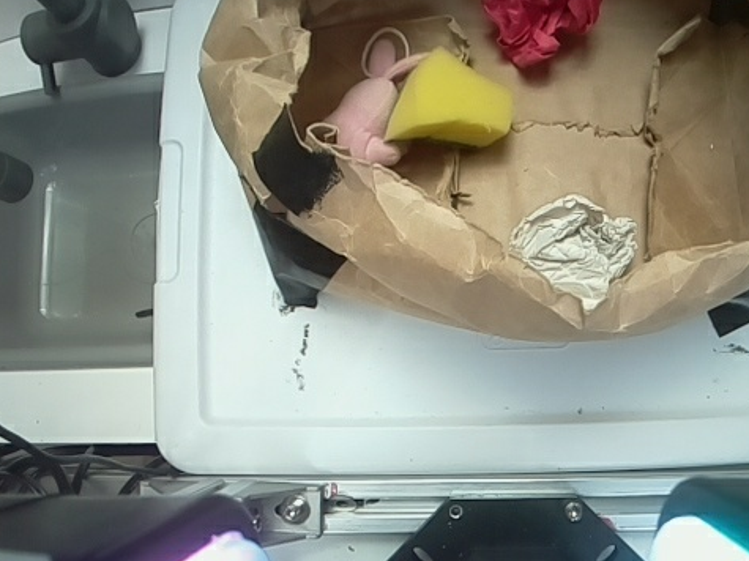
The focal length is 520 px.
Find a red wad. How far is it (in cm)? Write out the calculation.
Pixel: (543, 2)
Edge pixels: (486, 13), (599, 13)
Size in pixels = 599 - 486 = 113 px
True size ≈ 5.7 cm
Depth = focal length * true size / size in pixels = 520 * 5.7 / 113 = 26.2 cm
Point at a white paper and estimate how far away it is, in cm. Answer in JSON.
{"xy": [577, 245], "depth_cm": 23.6}
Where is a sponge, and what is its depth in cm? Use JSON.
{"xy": [450, 98], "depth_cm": 23.7}
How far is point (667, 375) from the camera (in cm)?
26.9
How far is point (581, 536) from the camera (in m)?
0.23
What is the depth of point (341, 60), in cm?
28.1
